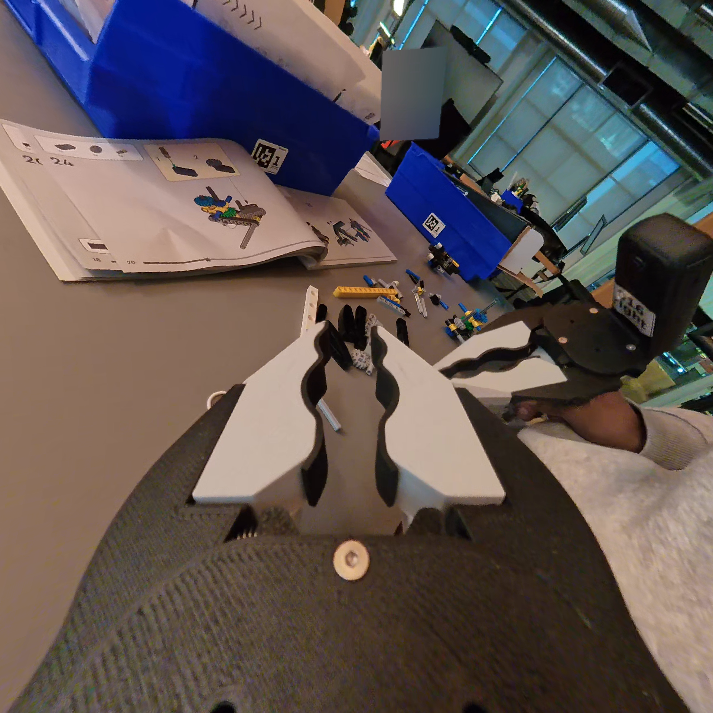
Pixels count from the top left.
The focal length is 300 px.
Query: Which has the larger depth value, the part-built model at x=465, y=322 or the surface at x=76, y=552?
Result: the part-built model at x=465, y=322
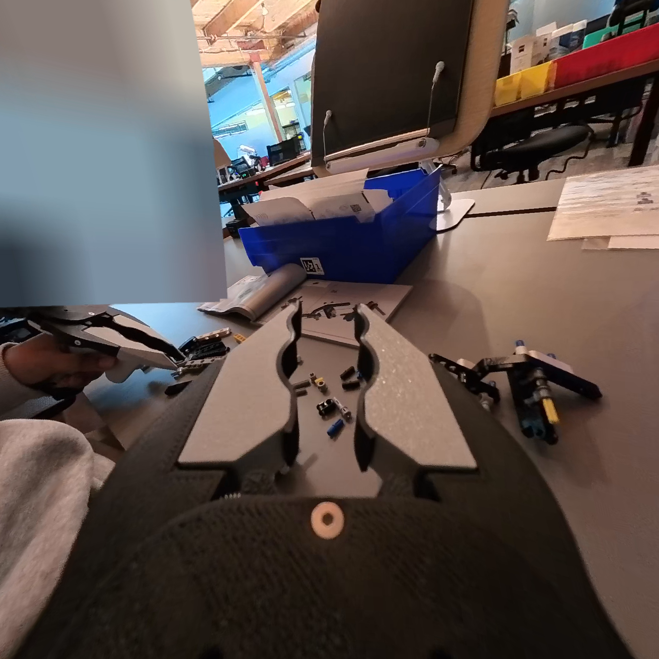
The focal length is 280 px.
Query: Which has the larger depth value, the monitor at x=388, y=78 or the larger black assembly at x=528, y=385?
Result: the monitor
